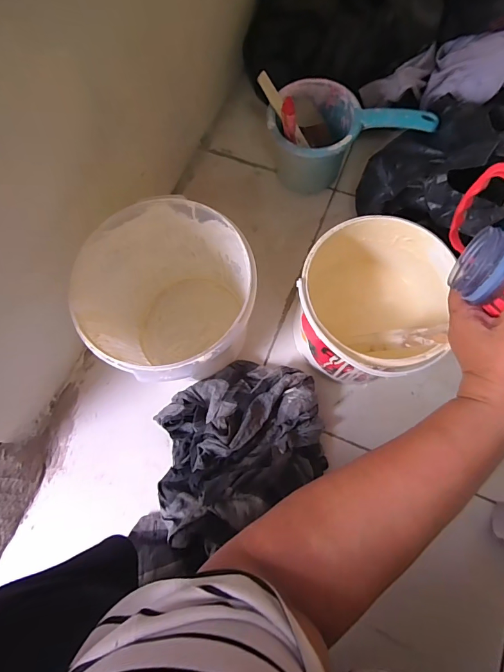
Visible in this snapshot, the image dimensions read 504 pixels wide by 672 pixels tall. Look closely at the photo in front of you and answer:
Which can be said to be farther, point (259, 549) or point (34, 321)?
point (34, 321)

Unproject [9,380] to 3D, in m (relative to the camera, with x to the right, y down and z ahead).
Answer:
(-0.323, 0.058, 0.497)

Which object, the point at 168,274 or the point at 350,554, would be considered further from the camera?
the point at 168,274

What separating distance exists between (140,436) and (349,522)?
14.56 inches

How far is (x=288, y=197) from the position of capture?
2.137 feet

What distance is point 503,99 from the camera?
1.758ft

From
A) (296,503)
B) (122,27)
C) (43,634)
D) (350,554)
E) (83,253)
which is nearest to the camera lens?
(350,554)

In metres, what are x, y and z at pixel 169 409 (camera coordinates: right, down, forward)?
(-0.111, 0.099, 0.509)

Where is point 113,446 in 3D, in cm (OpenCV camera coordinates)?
(-19.9, 15.8, 54.1)

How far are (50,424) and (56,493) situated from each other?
0.095 metres

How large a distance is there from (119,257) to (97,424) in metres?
0.248

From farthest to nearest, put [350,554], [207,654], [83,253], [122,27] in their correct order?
[122,27] → [83,253] → [350,554] → [207,654]

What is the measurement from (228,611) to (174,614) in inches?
1.12

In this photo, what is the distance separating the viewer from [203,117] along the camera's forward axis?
64.7 cm

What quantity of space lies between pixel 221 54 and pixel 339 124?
0.244 m

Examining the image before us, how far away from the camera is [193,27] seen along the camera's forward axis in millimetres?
559

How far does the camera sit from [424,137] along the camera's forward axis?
54.5 cm

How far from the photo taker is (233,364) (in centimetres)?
55.0

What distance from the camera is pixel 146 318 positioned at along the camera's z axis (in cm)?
60.8

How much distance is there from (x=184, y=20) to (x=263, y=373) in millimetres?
546

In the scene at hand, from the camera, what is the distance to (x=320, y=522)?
9.73 inches

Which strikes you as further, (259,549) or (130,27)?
(130,27)

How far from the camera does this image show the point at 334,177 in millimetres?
629
